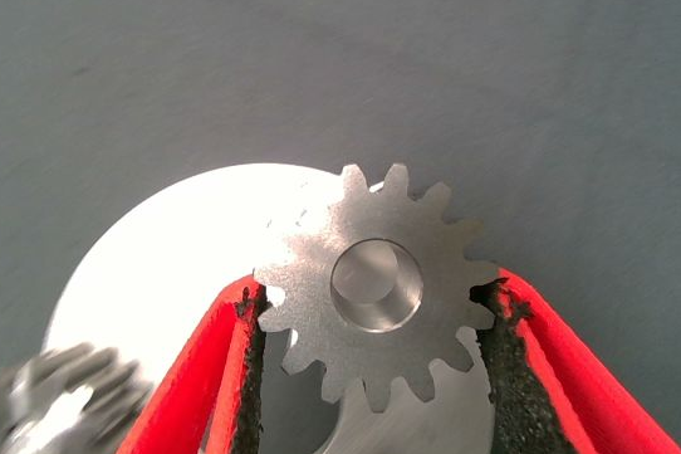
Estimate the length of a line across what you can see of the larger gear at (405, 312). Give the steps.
Actual size ~ 3.4 cm
Opposite edges: (310, 230), (469, 367)
Apparent size = sqrt((469 - 310)**2 + (367 - 230)**2) = 210 px
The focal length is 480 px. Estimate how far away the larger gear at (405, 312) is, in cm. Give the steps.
Distance from the camera = focal length * actual size / apparent size = 480 * 3.4 / 210 = 7.8 cm
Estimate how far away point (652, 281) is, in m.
0.149
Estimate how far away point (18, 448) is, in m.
0.121
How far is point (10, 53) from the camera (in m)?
0.171
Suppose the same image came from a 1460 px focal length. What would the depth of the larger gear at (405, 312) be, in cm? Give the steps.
Distance from the camera = focal length * actual size / apparent size = 1460 * 3.4 / 210 = 23.6 cm
